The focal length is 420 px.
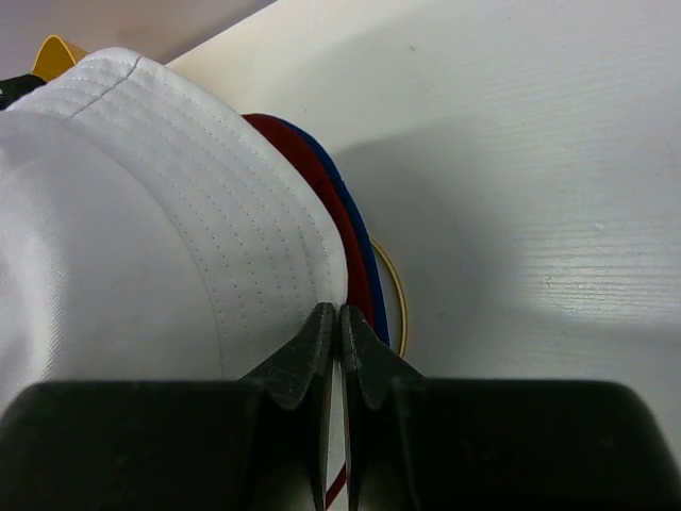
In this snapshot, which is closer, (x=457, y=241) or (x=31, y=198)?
(x=31, y=198)

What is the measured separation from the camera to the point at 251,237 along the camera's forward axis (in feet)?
0.468

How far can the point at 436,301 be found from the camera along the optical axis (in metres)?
0.250

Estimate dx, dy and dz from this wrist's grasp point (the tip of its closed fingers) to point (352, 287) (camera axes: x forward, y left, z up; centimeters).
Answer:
(0.8, -0.8, 0.6)

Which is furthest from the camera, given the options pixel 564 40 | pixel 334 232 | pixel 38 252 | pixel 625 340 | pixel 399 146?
pixel 399 146

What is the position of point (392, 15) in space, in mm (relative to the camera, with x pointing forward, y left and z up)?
(288, -37, 165)

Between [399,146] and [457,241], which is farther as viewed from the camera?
[399,146]

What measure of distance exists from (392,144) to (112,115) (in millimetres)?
176

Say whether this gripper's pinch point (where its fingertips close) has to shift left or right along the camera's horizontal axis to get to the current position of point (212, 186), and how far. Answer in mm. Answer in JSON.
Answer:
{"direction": "left", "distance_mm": 41}

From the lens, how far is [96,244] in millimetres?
124

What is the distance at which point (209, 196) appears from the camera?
144 mm

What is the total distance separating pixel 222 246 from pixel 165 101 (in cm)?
6.5

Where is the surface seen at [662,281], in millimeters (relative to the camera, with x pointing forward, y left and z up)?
(183, -143, -12)

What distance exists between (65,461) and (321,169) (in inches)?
6.33

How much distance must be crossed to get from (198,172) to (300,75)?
0.228m

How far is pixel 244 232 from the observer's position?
5.61 inches

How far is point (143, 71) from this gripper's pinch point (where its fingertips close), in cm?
11.7

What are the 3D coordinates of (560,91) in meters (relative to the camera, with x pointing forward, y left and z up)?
(0.216, -0.115, 0.085)

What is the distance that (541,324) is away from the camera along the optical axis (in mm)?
213

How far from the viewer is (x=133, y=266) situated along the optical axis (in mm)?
126

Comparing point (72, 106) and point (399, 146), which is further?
point (399, 146)

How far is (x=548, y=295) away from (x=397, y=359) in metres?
0.152

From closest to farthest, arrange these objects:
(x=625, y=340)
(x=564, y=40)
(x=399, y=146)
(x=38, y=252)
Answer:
(x=38, y=252) → (x=625, y=340) → (x=564, y=40) → (x=399, y=146)

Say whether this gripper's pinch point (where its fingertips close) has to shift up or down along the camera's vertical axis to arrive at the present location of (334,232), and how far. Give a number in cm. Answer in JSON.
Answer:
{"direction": "up", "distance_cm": 2.6}

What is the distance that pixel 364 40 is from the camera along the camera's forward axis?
0.989ft

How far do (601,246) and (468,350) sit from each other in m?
0.087

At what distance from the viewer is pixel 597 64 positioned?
20.6 cm
